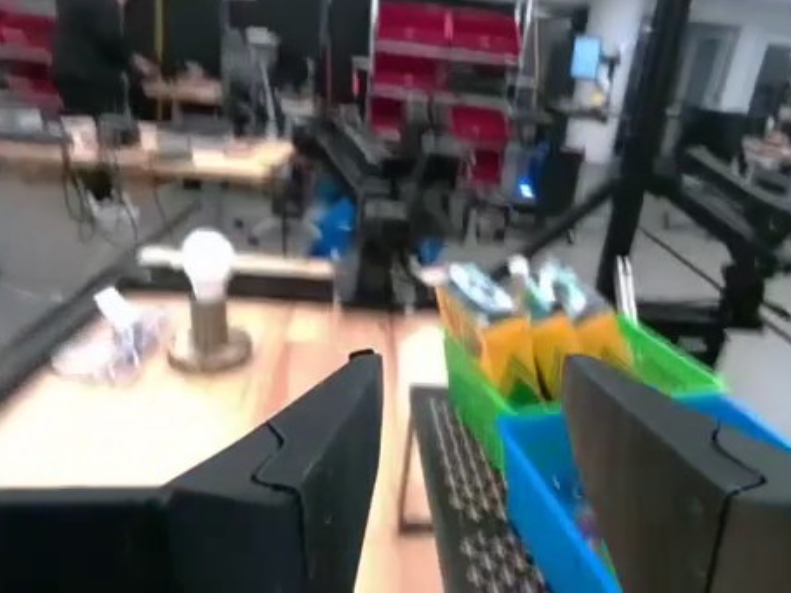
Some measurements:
Does the end effector need a leftward or rightward shift to align with the blue bin at pixel <553, 538>? Reply in plain English.
Right!

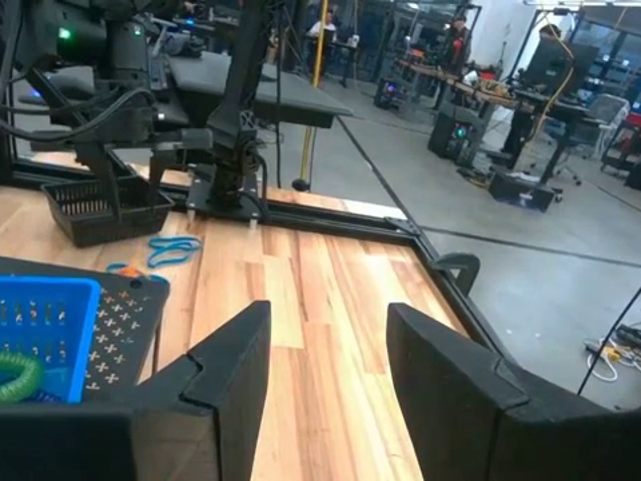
Does the end effector need a leftward or rightward shift to align with the blue bin at pixel <16, 314>? Reply in plain English.
Left!

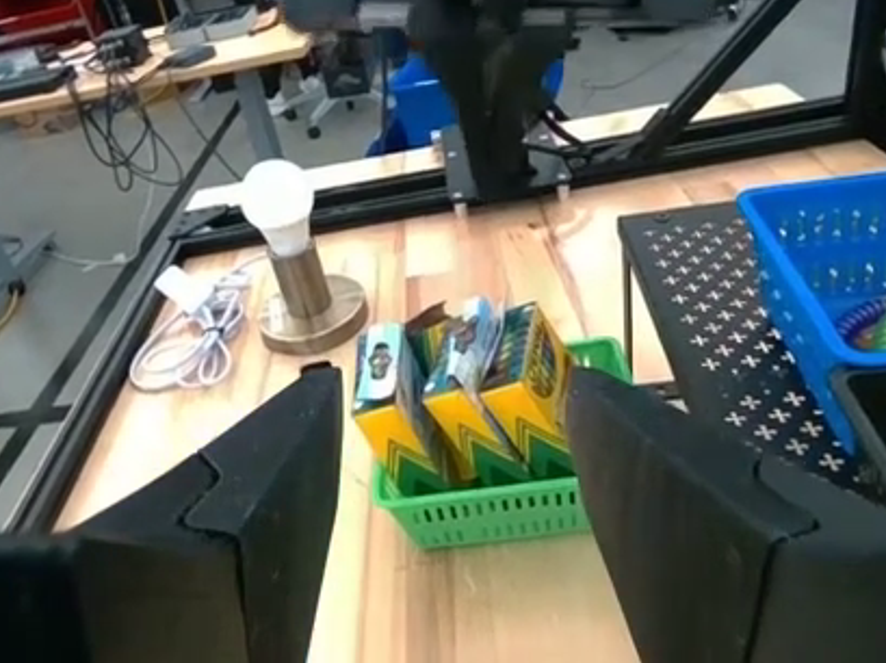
Does the end effector need a leftward or rightward shift to align with the blue bin at pixel <858, 239>? Reply in plain English.
Right!

